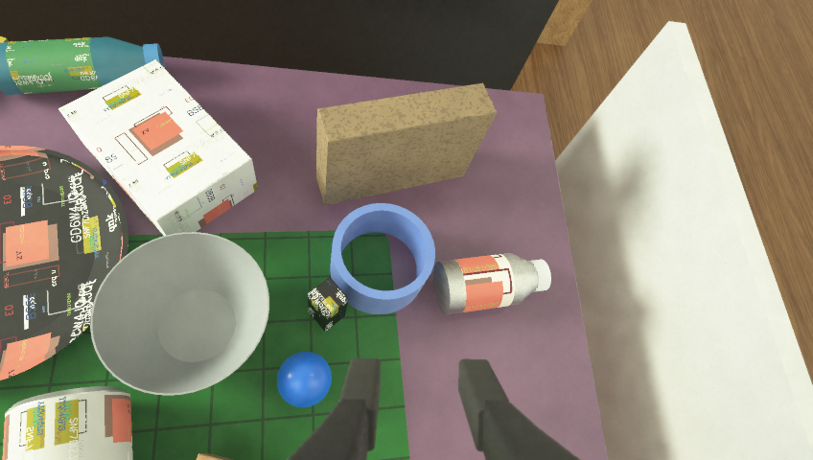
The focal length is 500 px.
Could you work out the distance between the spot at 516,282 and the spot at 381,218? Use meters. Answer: 0.136 m
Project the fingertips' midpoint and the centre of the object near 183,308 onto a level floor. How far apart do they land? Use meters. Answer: 0.157 m
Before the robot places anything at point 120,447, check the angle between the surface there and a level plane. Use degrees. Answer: 71 deg
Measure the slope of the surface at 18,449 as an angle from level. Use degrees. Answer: 27 deg
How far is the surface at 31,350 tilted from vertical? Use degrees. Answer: 67 deg
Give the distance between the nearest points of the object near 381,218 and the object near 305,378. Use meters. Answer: 0.056 m
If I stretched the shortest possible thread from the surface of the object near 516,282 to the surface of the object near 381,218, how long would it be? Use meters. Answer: 0.006 m
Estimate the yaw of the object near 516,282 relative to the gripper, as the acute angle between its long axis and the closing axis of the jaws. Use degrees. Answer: 11 deg
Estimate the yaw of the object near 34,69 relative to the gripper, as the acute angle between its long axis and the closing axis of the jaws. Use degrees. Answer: 15 deg
